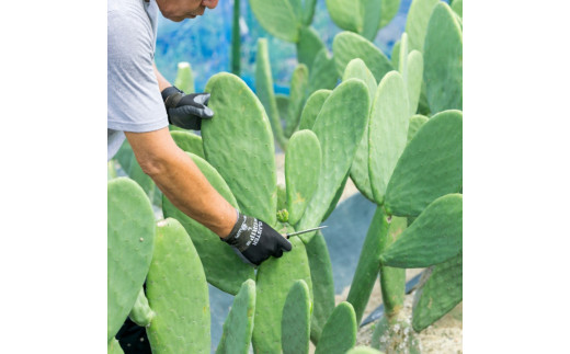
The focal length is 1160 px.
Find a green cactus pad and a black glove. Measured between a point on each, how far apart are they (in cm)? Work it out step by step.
Green cactus pad: pixel (127, 248), depth ≈ 270.5 cm
Black glove: pixel (257, 239), depth ≈ 317.9 cm
Offset in the image plane ≈ 29.0 cm
Depth offset = 317.9 - 270.5 = 47.4 cm
Distance = sqrt(offset in the image plane^2 + depth offset^2) = sqrt(29.0^2 + 47.4^2) = 55.6 cm
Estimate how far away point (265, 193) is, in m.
3.28
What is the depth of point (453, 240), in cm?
331.1
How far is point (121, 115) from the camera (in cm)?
307.7
